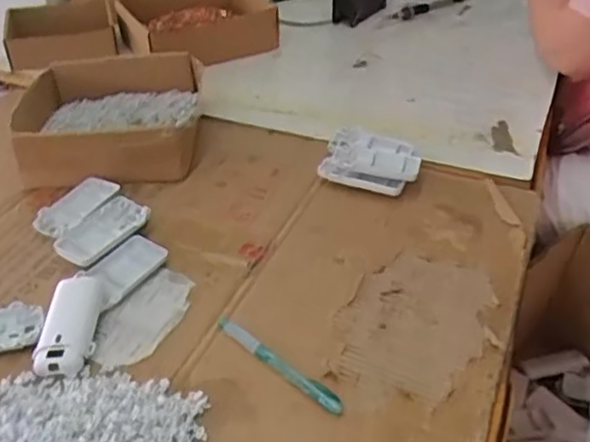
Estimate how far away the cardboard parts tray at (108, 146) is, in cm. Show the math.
Edges: (9, 122), (198, 122)
Real size across the line of sight ≈ 23.2 cm
Size in the image = 198 - 9 = 189 px
Focal length ≈ 650 px
Depth = focal length × real size / size in the image = 650 × 23.2 / 189 = 79.8 cm
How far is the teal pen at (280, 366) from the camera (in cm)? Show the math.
Edges: (220, 317), (343, 411)
Real size across the line of sight ≈ 12.4 cm
Size in the image = √((343 - 220)² + (411 - 317)²) = 155 px
Depth = focal length × real size / size in the image = 650 × 12.4 / 155 = 52.0 cm
